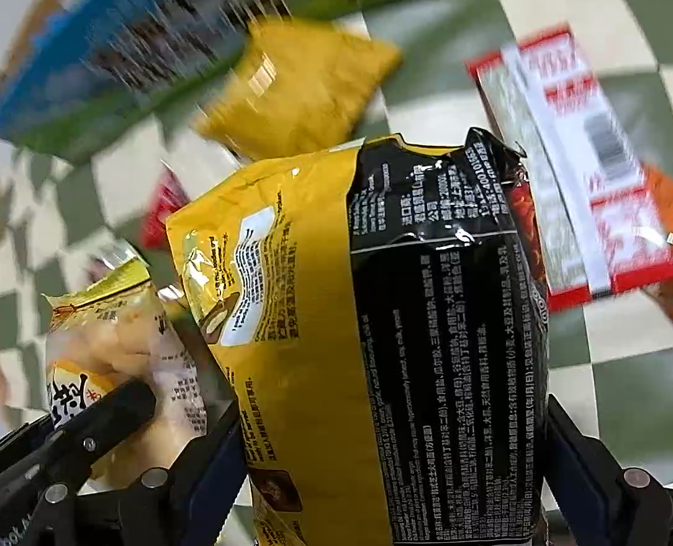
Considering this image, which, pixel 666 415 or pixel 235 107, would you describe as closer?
pixel 666 415

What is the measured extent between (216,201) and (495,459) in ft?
0.33

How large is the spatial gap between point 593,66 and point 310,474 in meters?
0.24

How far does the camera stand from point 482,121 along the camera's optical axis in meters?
0.18

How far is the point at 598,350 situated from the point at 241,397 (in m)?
0.17

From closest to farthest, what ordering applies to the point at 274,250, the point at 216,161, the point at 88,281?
the point at 274,250 → the point at 216,161 → the point at 88,281

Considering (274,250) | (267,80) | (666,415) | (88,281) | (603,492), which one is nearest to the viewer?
(603,492)

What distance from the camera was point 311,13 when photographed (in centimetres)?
19.6

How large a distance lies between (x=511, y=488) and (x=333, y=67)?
0.20 m

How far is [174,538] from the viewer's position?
0.05 meters

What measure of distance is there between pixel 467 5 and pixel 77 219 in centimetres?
37.0

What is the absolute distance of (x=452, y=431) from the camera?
0.08 meters

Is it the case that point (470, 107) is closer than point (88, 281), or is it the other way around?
point (470, 107)

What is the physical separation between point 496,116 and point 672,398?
0.579 feet

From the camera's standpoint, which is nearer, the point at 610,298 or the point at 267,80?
the point at 610,298

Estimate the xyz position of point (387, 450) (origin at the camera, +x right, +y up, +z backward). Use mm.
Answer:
(11, -41, -82)

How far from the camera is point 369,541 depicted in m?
0.09

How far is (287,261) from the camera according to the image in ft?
0.29

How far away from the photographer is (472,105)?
18.5 centimetres

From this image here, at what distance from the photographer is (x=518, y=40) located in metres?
0.17

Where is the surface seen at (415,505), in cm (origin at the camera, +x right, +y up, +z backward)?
(1.8, -5.8, -8.2)

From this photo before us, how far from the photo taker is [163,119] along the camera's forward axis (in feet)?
0.86

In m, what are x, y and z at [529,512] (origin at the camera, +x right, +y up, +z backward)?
(0.046, -0.060, -0.073)
